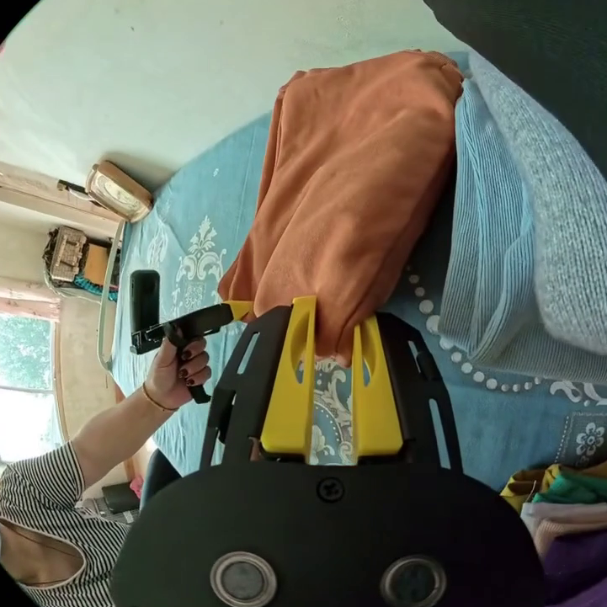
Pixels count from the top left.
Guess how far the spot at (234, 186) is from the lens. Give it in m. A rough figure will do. 0.58 metres
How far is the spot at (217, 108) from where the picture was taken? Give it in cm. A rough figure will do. 56 centimetres
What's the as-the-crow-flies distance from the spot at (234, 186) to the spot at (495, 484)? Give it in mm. 783 millimetres
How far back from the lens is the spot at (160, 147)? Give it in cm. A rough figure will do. 77 centimetres
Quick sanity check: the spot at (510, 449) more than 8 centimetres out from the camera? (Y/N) Y
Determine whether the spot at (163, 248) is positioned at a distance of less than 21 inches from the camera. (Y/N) N
